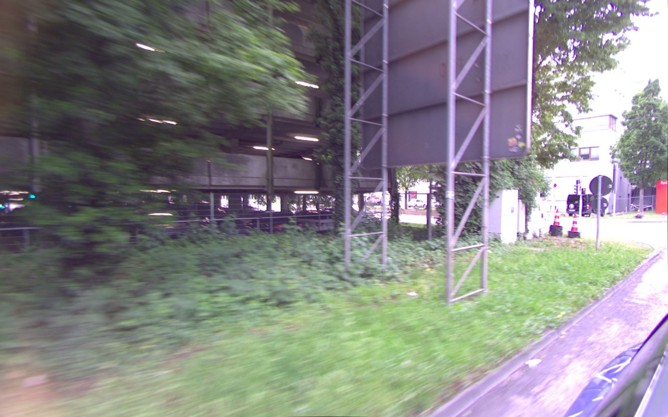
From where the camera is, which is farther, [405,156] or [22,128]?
[405,156]

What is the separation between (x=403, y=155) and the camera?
6.47m

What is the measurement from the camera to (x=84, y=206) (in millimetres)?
3679

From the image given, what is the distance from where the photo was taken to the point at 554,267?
21.5 feet

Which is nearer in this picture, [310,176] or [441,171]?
[441,171]

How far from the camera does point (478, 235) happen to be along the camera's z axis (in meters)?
11.0

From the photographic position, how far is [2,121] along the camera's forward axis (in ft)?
10.7

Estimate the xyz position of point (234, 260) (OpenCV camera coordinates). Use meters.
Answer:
(-2.44, 1.38, 8.85)

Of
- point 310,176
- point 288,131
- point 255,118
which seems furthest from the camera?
point 288,131

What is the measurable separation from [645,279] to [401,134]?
5659 millimetres

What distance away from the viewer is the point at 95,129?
12.5 feet

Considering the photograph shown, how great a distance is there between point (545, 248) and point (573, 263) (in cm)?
271

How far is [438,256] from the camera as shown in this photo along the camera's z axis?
7981 millimetres

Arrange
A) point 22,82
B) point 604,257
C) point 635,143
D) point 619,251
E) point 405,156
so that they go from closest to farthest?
point 22,82 < point 405,156 < point 604,257 < point 619,251 < point 635,143

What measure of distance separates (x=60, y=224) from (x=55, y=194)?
0.37 metres

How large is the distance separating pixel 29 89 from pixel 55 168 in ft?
3.70

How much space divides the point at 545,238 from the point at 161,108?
13.2m

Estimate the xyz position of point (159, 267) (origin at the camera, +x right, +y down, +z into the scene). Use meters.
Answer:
(-3.98, 1.42, 8.08)

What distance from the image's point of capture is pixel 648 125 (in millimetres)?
35456

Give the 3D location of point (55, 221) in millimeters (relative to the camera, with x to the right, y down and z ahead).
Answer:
(-2840, 167, 3574)

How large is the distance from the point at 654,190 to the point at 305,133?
49439mm

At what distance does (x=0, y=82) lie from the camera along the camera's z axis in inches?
152

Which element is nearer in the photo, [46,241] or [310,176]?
[46,241]
